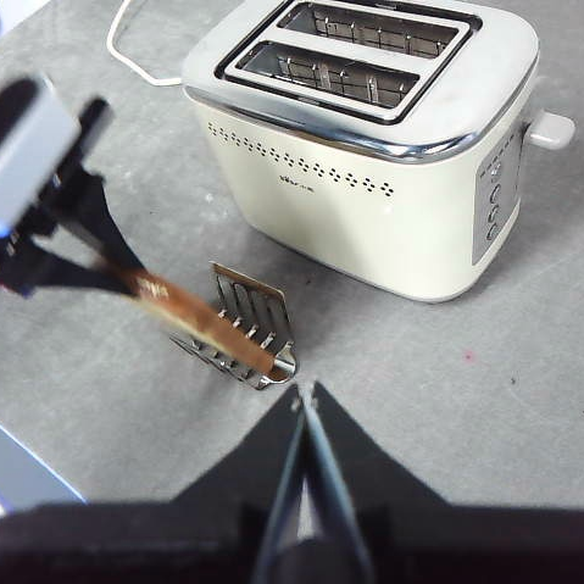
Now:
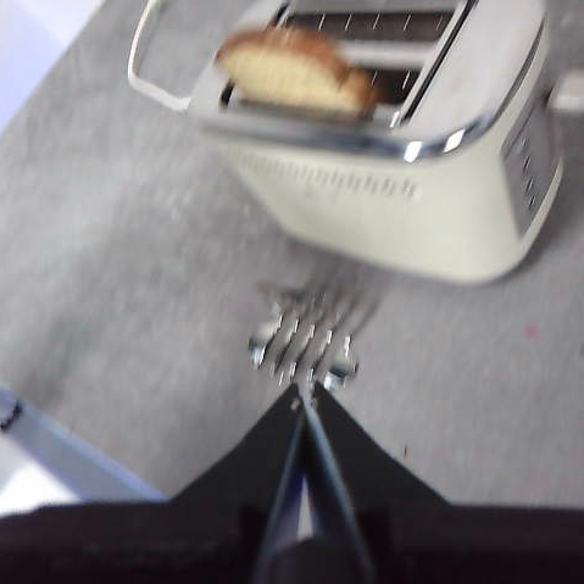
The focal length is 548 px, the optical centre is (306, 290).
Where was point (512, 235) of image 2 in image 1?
[469, 258]
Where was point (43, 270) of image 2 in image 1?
out of view
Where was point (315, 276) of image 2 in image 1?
[267, 273]
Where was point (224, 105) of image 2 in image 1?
[217, 78]
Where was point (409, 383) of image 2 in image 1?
[345, 389]
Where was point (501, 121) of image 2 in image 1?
[484, 141]
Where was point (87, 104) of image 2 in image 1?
[55, 63]
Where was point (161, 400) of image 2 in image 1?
[83, 372]
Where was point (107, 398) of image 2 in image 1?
[24, 362]
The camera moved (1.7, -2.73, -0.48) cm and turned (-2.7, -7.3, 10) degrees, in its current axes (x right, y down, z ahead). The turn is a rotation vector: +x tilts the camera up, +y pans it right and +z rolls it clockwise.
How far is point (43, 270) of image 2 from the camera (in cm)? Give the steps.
Same point in image 1: out of view, so can't triangulate
Depth ≈ 71.8 cm
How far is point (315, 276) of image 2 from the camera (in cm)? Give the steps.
Same point in image 1: (267, 273)
Lens distortion: small
Corrected for the turn = (267, 273) rotated by (2.7, 7.3, -10) degrees = (332, 248)
Shift in y = 248 − 276 = -28 px
Pixels from centre = 248 − 290 = -42 px
Depth = (focal length × move down − pixels from centre × move ahead) ÷ shift = (548 × (-2.73) − (-42) × (-0.48)) ÷ (-28) = (-1496.04 − 20.16) ÷ (-28) = -1516.2 ÷ (-28) = 54.1 cm
